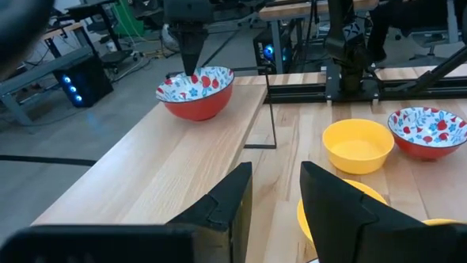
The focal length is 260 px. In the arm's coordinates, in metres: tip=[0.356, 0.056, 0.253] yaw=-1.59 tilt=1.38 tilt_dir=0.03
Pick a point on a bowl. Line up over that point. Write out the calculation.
Bowl: pixel (204, 100)
Spot straight below the gripper: below the picture
Offset right in the picture ≈ -0.092 m
Offset up in the picture ≈ 0.229 m
Picture right, in the arm's axes = (cos(yaw), sin(yaw)) = (cos(-1.59), sin(-1.59)) = (-0.019, -1.000)
Picture up, in the arm's axes = (-sin(yaw), cos(yaw)) = (1.000, -0.019)
Move = offset right × picture right + offset up × picture up = -0.092 × (-0.019, -1.000) + 0.229 × (1.000, -0.019) = (0.231, 0.088) m
New position = tip + move = (0.356, 0.056) + (0.231, 0.088) = (0.587, 0.144) m
Length of the move = √(0.231² + 0.088²) = 0.247 m
Lined up to begin with (within 0.02 m)? 0.247 ≥ 0.02, so no
